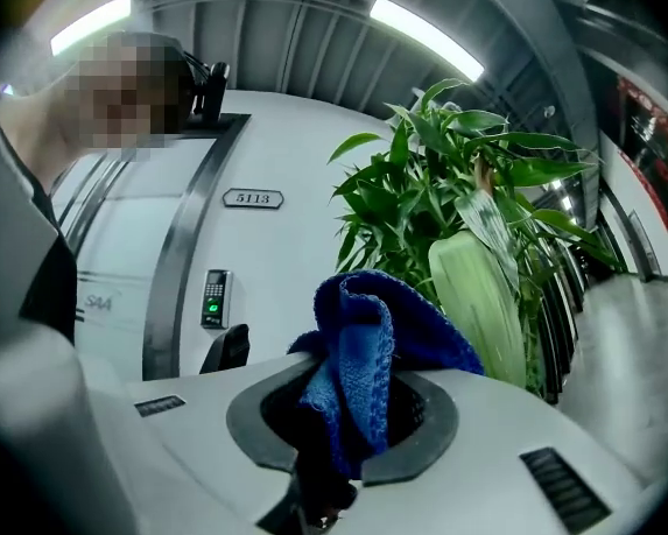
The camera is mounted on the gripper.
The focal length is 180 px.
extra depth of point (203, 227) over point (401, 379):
0.532 m
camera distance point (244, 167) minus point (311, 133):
-0.268 m
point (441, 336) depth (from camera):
0.077 m
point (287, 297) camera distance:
0.584 m
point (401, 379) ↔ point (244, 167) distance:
1.013 m
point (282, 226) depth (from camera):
0.687 m
